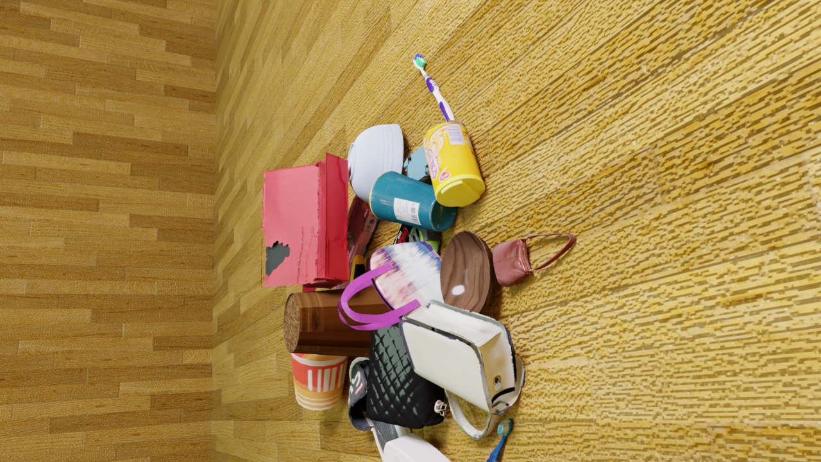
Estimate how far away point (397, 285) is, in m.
0.789
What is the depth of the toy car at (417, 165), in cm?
91.6
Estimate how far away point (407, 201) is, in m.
0.834
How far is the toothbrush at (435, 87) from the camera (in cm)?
92.2
